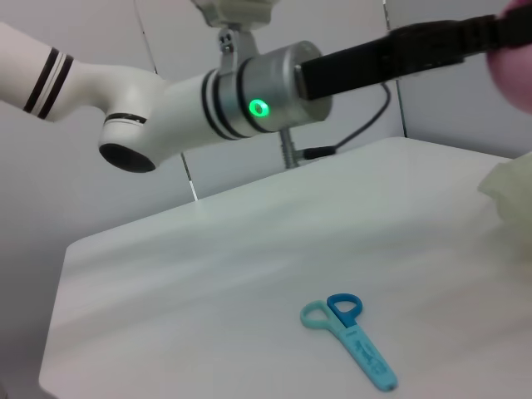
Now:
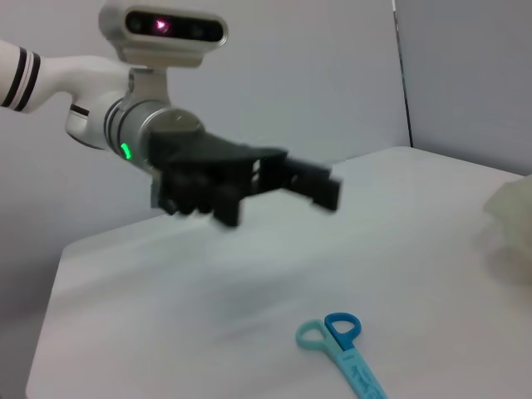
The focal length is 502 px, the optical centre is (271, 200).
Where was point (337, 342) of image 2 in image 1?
[340, 320]
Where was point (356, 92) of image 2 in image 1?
hidden
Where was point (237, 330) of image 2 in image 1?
[241, 314]
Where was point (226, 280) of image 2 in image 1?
[228, 269]
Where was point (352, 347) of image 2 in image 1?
[354, 324]
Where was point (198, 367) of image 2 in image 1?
[205, 350]
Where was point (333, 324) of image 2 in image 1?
[336, 304]
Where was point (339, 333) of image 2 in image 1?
[342, 312]
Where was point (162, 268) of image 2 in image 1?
[165, 261]
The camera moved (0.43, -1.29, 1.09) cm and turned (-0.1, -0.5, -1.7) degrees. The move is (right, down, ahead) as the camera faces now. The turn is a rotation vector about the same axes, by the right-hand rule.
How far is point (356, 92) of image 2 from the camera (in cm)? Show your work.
Same point in image 1: hidden, so can't triangulate
Estimated depth ~ 86.6 cm
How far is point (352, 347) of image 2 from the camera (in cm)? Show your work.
Same point in image 1: (354, 324)
Lens distortion: small
Corrected for the turn = (354, 324) rotated by (0.1, 0.5, 1.7) degrees = (355, 326)
Parallax in y = 326 - 347 = -21 px
Pixels from centre = 326 - 200 = 126 px
Depth = (focal length * move down - pixels from centre * move ahead) / parallax = (502 * (-1.29) - 126 * 1.09) / (-21) = (-647.58 - 137.34) / (-21) = -784.92 / (-21) = 37.4 cm
